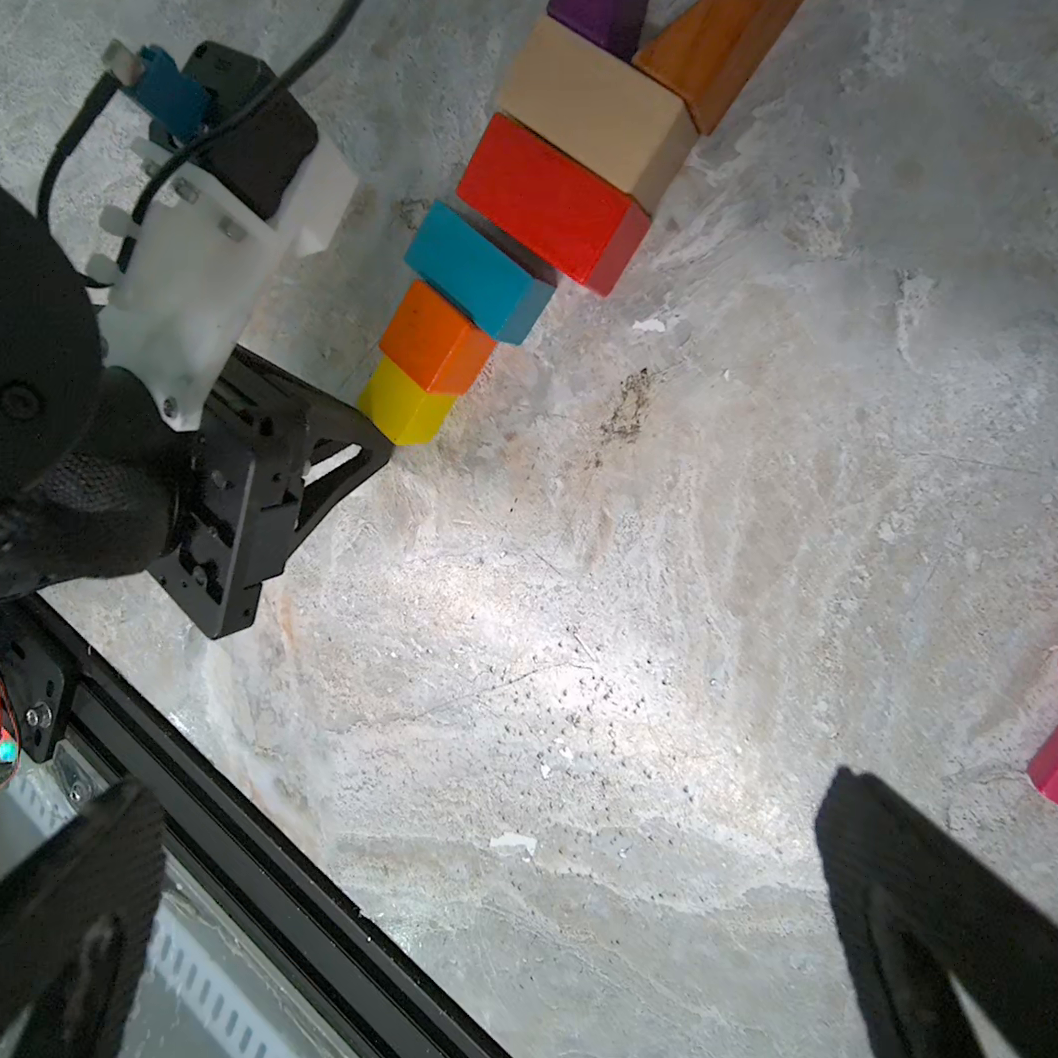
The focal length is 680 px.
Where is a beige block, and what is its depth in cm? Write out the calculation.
Position in the image: (579, 96)
Endpoints: (519, 55), (681, 167)
Apparent size = sqrt((681 - 519)^2 + (167 - 55)^2) = 197 px
Actual size: about 6.4 cm
Depth = focal length * actual size / apparent size = 680 * 6.4 / 197 = 22.1 cm
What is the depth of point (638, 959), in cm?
25.4
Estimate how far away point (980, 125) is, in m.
0.198
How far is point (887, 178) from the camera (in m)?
0.208
